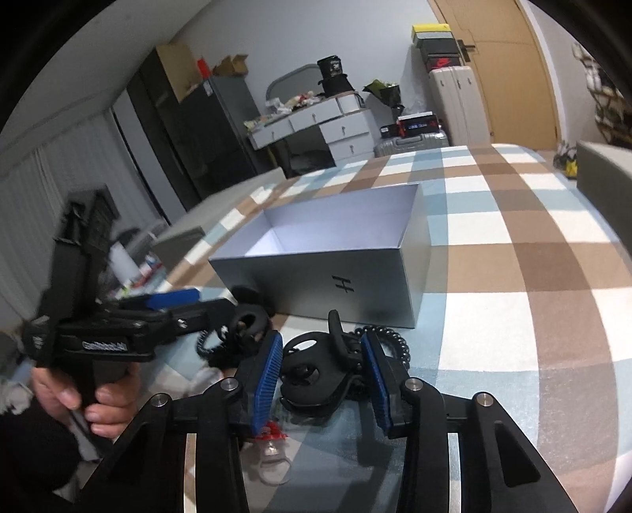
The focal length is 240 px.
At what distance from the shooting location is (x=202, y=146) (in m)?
1.866

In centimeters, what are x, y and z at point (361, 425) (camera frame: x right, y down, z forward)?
(2.1, 8.2, 11.2)

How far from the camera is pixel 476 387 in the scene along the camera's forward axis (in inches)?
3.99

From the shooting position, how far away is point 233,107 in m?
1.641

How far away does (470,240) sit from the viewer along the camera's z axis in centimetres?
19.5

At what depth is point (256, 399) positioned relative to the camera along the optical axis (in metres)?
0.070

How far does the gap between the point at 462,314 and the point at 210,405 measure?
151mm

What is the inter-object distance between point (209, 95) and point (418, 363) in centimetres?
229.8

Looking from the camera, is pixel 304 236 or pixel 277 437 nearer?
pixel 277 437

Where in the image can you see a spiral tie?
(387, 342)

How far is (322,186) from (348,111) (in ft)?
4.290

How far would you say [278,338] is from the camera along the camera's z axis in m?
0.108

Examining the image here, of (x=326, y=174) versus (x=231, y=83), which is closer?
(x=326, y=174)

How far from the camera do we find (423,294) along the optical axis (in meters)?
0.171

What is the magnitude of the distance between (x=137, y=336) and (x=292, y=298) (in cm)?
11.9

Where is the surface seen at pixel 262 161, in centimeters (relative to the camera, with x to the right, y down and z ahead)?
(-53.2, -99.8, 195.7)

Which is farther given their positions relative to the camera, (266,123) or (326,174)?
(266,123)

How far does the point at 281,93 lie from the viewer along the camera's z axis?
5.641 feet
